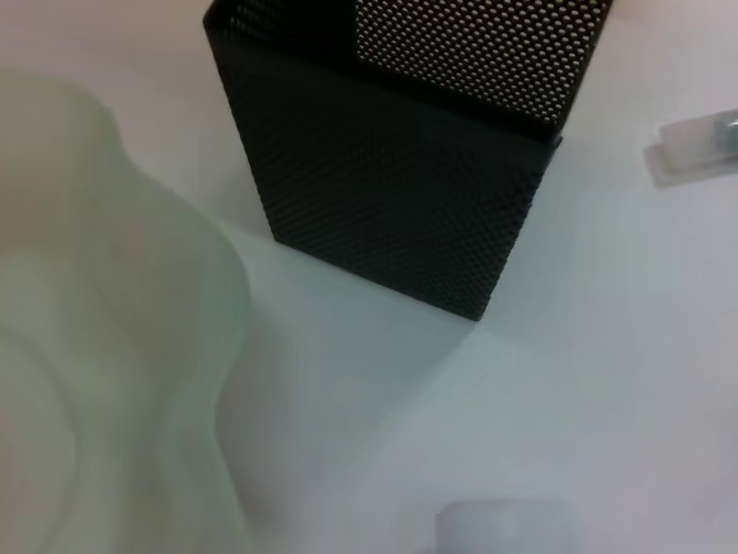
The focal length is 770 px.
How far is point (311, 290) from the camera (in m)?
0.249
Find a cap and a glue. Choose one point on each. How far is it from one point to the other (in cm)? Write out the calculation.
Cap: at (503, 530), depth ≈ 21.8 cm
Glue: at (700, 149), depth ≈ 25.6 cm
Difference across the image ≈ 13.3 cm
Depth difference = 25.6 - 21.8 = 3.8 cm
Total distance = √(difference across the image² + depth difference²) = √(13.3² + 3.8²) = 13.8 cm
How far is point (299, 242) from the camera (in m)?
0.242
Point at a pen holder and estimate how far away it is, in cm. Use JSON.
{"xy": [408, 135], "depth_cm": 15.8}
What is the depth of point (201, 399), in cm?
20.3
